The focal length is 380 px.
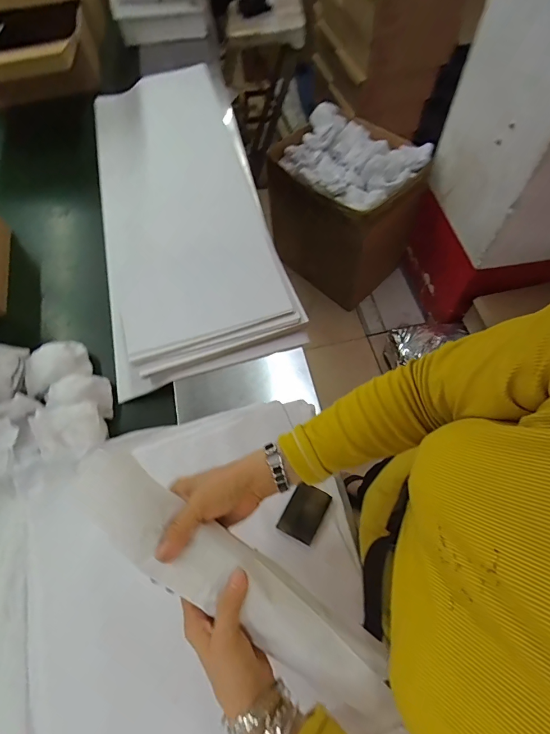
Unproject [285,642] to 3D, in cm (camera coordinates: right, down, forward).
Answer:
(0.9, 23.8, 33.2)

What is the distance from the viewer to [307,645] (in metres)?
0.334

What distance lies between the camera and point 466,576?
224mm

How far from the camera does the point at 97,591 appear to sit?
0.509 metres

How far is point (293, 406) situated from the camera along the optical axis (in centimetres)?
58.4

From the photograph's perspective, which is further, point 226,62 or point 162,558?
point 226,62

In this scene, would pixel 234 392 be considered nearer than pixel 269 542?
No

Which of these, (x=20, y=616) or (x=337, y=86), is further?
(x=337, y=86)

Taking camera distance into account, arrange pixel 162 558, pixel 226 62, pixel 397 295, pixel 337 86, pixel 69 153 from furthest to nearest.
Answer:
pixel 226 62
pixel 337 86
pixel 397 295
pixel 69 153
pixel 162 558

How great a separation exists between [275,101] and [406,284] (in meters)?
1.001

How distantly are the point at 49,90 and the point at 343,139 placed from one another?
90.3 cm

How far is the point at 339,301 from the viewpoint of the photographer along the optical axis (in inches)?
63.06

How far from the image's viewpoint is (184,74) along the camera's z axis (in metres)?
1.011

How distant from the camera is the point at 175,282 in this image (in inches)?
24.90

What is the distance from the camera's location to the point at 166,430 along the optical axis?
0.579m

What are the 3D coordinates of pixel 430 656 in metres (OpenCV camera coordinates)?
(0.095, 0.177, 0.235)

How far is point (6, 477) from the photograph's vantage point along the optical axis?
0.531 m

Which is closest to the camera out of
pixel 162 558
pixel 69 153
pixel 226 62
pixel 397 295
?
pixel 162 558

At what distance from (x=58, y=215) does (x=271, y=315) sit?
0.639 m

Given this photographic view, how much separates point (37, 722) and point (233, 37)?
1.837m

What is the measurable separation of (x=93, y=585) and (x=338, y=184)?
47.11 inches

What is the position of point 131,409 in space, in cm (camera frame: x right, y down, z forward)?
(-24.3, 7.1, 64.5)

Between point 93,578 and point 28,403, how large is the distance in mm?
277
